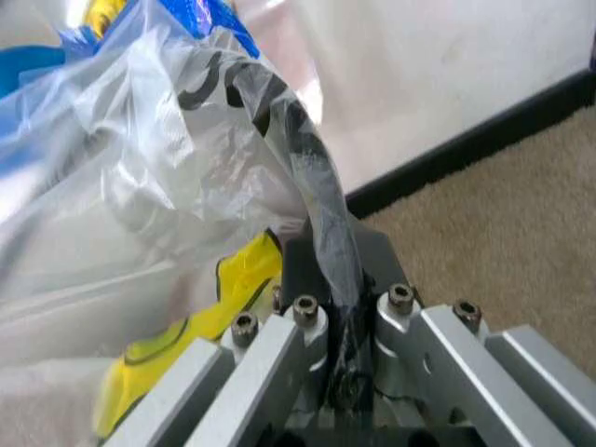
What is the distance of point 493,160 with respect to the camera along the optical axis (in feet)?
1.521

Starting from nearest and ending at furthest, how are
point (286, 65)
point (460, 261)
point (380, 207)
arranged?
point (286, 65)
point (460, 261)
point (380, 207)

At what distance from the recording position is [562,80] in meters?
0.418

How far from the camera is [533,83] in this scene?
0.417m

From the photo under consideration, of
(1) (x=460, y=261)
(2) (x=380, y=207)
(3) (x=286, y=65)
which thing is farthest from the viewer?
(2) (x=380, y=207)

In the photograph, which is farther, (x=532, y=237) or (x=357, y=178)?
(x=357, y=178)

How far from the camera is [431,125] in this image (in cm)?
43.9

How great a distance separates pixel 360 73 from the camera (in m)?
0.389

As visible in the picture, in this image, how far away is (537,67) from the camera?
40.5cm

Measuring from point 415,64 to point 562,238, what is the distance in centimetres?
24.4

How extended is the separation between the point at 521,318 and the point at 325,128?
0.302m

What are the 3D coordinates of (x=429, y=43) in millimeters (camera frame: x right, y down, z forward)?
(171, -172, 376)

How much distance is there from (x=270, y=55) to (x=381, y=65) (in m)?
0.154

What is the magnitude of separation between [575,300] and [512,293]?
5.7 centimetres

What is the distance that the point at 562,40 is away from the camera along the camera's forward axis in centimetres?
38.8

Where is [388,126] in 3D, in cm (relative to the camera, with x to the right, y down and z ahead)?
(13.7, -10.8, 43.4)

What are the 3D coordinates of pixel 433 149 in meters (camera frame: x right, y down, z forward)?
(0.215, -0.088, 0.461)

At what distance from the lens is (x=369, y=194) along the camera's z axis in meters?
0.499

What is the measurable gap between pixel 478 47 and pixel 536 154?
0.160 m

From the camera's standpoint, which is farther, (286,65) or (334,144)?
(334,144)

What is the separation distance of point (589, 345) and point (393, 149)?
0.279 meters

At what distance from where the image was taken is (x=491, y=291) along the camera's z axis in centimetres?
38.0

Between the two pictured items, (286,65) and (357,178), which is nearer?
(286,65)
